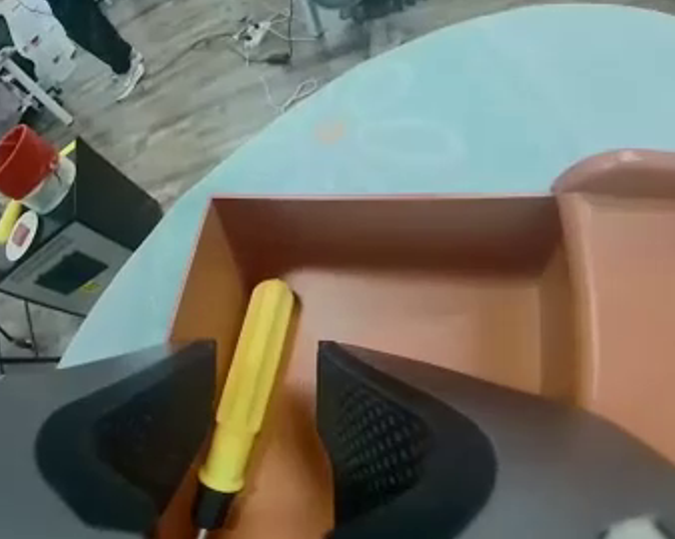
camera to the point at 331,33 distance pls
About 122cm.
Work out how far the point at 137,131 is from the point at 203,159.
About 59cm.
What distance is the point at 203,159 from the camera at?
About 112cm.
